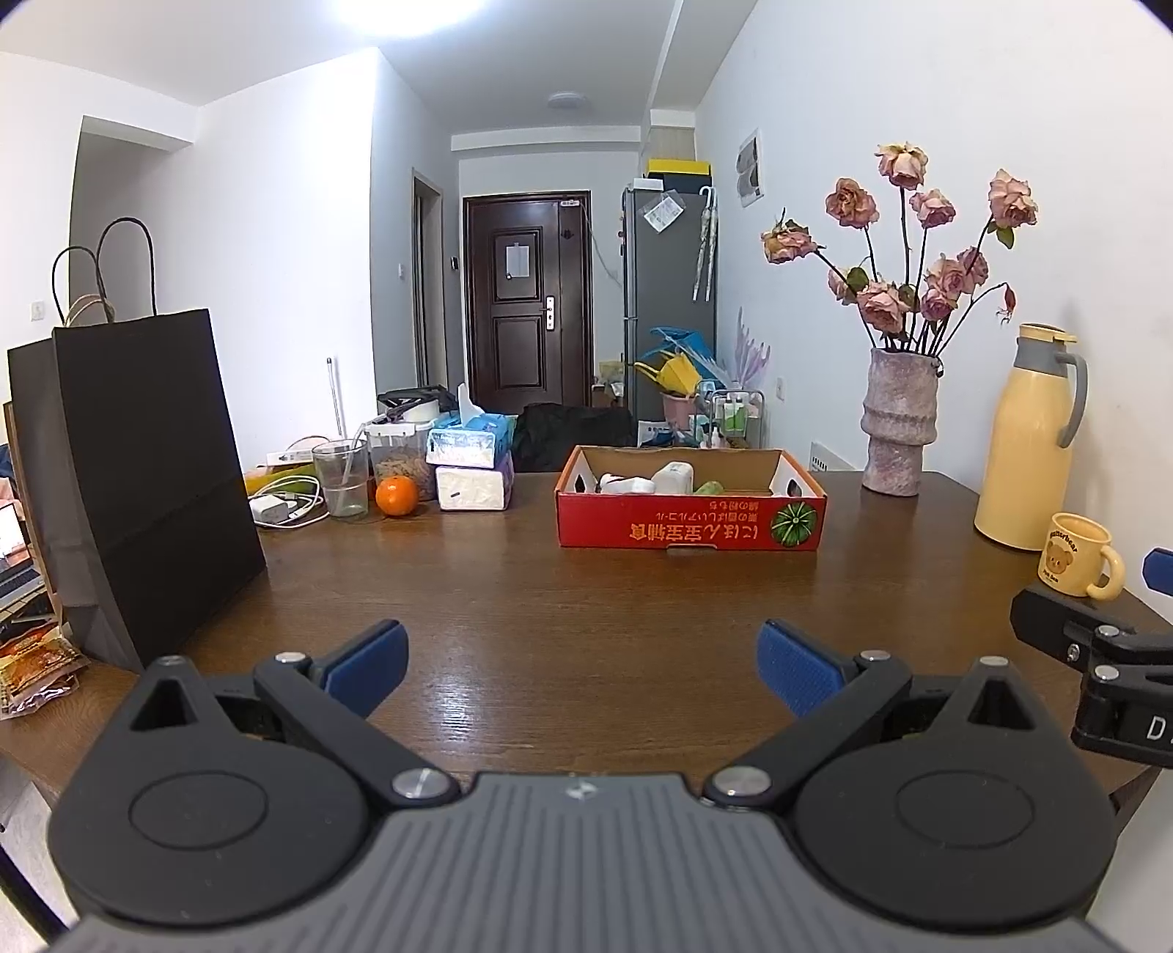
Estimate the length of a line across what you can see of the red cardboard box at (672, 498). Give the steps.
Physical span ≈ 32.9 cm
Edges: (555, 496), (826, 501)
Span in pixels = √((826 − 555)² + (501 − 496)²) = 271 px
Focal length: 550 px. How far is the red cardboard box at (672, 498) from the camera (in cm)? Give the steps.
Distance from the camera = focal length × physical span / span in pixels = 550 × 32.9 / 271 = 66.8 cm
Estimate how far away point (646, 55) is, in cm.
266.7
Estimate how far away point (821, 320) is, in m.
1.708
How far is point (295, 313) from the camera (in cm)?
276.4
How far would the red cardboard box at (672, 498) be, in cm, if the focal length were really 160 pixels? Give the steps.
Distance from the camera = focal length × physical span / span in pixels = 160 × 32.9 / 271 = 19.4 cm
